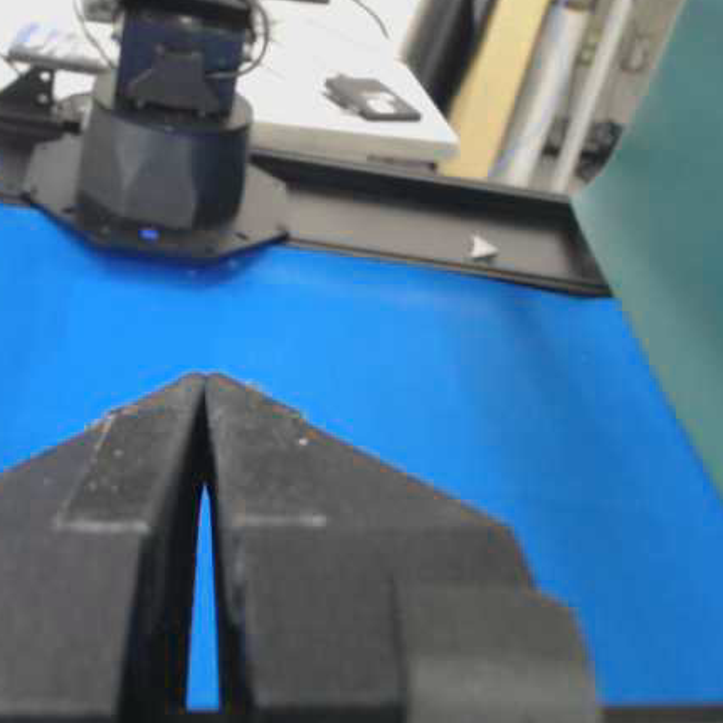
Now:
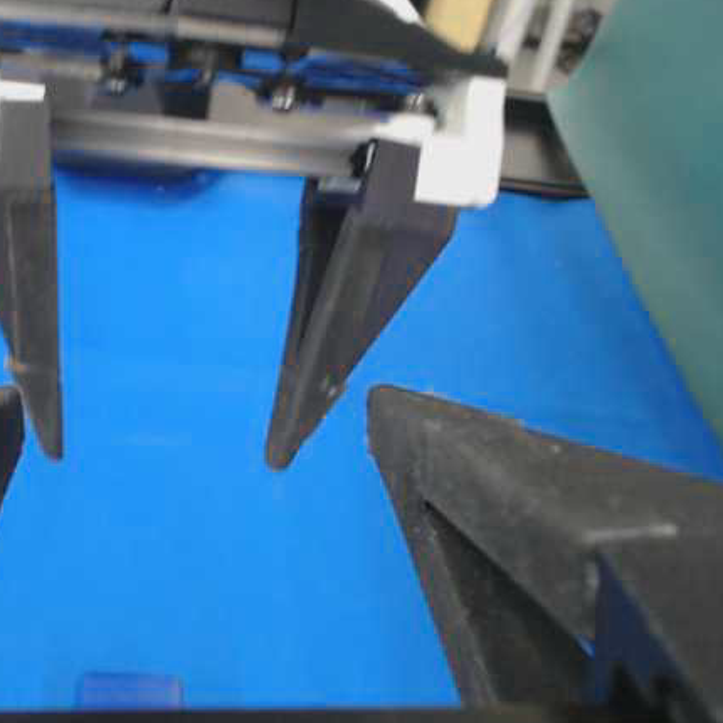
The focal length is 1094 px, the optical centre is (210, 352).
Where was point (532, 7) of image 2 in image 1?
[552, 117]
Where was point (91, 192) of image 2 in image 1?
[125, 273]
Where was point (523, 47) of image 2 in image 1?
[543, 155]
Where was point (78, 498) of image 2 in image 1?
hidden
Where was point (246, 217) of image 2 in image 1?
[275, 303]
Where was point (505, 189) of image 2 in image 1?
[526, 284]
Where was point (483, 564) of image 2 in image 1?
on the gripper
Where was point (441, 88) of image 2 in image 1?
moved
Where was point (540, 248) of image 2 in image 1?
[564, 343]
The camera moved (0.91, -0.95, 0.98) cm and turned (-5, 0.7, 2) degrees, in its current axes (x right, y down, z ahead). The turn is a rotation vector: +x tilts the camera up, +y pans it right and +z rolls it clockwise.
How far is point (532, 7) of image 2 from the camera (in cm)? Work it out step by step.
Same point in image 1: (552, 117)
Lens distortion: small
Without the rotation = (552, 117) rotated by (5, -0.7, -2) degrees = (535, 4)
Parallax in x = 535 - 532 = 3 px, too small to triangulate
Depth ≈ 224.8 cm
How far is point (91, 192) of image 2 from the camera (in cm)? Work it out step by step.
Same point in image 1: (125, 273)
Lens distortion: small
Without the rotation = (125, 273) rotated by (5, -0.7, -2) degrees = (106, 179)
Parallax in x = 106 - 91 = 15 px
Pixels from centre = 106 - 210 = -104 px
Depth = (focal length · move right - pixels from centre · move ahead) / parallax = (1094 · 0.91 - (-104) · 0.98) / 15 = (995.54 - (-101.92)) / 15 = 1097.46 / 15 = 73.2 cm
